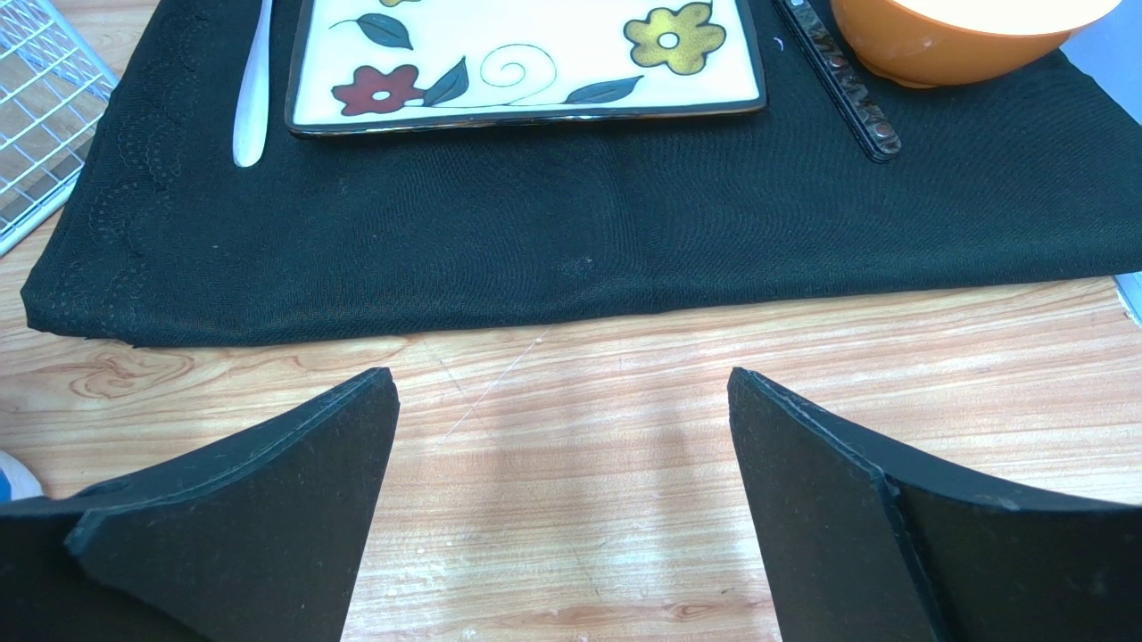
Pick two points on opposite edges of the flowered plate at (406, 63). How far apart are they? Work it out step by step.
Real span ≈ 21.2 cm
Opposite edges: (293, 67), (761, 67)
Span in the image = 761 − 293 = 468 px
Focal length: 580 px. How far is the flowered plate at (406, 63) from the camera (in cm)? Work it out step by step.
Depth = focal length × real span ÷ span in the image = 580 × 21.2 ÷ 468 = 26.3 cm
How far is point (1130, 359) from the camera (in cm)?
22.2
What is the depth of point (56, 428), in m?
0.215
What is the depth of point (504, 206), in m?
0.241
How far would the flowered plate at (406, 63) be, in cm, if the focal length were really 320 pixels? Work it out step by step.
Depth = focal length × real span ÷ span in the image = 320 × 21.2 ÷ 468 = 14.5 cm
